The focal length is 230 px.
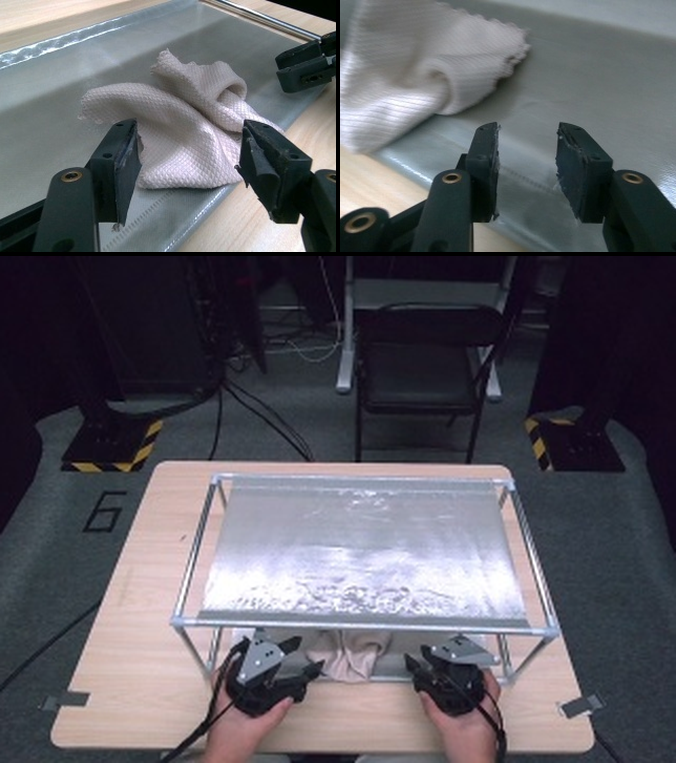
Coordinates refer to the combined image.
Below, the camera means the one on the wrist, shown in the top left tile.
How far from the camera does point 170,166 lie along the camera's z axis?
156mm

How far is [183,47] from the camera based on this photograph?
287mm

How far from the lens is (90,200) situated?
2.34 inches

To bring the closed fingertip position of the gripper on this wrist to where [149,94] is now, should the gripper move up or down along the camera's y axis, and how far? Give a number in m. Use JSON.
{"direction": "up", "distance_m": 0.031}

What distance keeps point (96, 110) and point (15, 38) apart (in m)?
0.194

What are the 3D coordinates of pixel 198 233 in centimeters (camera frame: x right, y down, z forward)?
(1.8, 6.3, 13.2)

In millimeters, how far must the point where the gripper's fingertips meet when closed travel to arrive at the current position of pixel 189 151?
53

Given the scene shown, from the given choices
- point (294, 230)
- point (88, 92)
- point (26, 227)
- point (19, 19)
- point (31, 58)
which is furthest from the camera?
point (19, 19)

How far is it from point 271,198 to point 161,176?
8.3cm

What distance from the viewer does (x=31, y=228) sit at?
0.211ft

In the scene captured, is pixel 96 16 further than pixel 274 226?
Yes

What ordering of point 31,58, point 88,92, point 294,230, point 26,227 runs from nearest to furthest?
point 26,227 → point 294,230 → point 88,92 → point 31,58

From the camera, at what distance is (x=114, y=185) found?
0.243 feet

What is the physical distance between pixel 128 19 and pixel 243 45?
0.168 m

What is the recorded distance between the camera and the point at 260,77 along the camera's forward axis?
0.249m

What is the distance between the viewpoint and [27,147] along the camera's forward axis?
0.550ft

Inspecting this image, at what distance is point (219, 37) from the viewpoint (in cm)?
31.3

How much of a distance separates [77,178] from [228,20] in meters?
0.362

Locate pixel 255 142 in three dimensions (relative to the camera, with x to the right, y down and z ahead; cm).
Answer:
(3.6, 0.7, 9.3)

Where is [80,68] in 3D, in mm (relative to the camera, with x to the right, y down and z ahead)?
(-93, -61, 241)

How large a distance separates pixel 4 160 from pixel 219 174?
149mm

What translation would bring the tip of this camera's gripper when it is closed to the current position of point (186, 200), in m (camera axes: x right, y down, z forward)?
(0.000, 0.041, 0.033)

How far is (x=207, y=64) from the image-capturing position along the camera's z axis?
10.28 inches

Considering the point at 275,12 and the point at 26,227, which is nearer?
the point at 26,227

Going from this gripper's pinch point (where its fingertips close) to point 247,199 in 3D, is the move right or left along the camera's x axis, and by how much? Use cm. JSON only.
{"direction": "right", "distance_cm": 4.0}

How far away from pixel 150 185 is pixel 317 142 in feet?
0.467

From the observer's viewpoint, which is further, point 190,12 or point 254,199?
point 190,12
